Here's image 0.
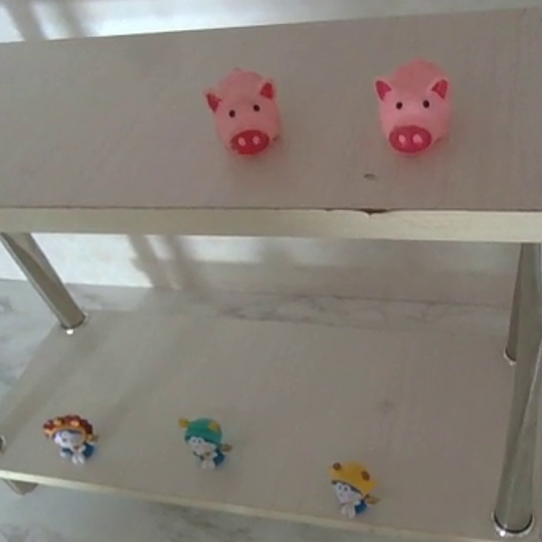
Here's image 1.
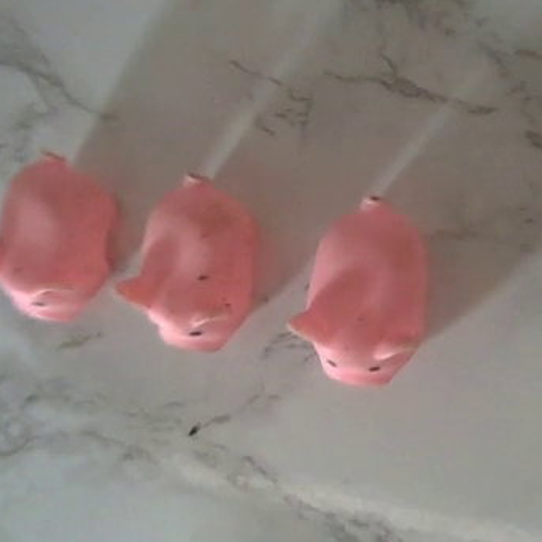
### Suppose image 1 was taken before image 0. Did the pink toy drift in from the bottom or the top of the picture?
The bottom

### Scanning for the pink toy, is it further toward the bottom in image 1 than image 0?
Yes

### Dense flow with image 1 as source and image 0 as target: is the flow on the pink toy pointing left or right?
Right

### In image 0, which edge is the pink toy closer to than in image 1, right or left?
Right

